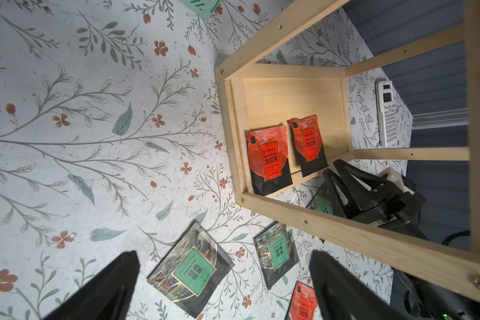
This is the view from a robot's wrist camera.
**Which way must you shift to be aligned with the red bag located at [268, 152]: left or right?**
Right

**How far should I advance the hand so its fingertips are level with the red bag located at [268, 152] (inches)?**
6.9 inches

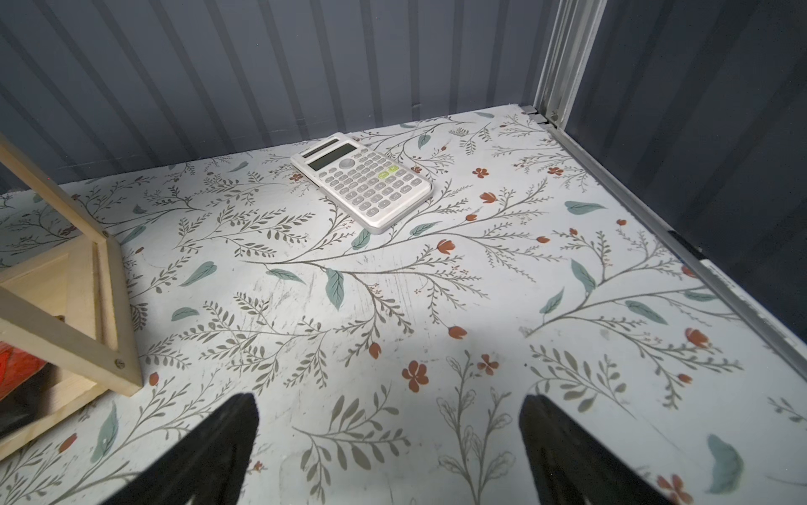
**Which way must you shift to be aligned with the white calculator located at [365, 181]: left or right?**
Left

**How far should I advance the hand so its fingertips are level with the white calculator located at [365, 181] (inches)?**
9.1 inches

